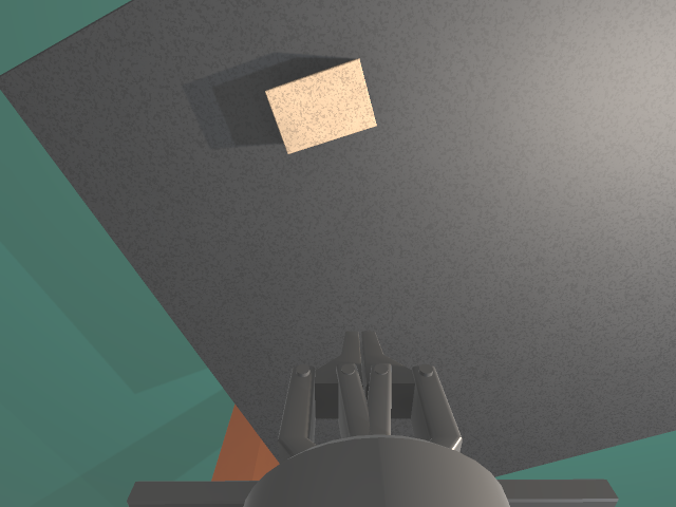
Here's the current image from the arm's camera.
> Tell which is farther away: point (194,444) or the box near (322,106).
point (194,444)
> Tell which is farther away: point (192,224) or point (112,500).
point (112,500)
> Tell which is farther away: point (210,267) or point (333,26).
point (210,267)
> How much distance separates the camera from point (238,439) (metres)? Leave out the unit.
1.459
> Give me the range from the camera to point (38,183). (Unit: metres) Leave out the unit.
1.402
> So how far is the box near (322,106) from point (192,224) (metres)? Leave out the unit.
0.237
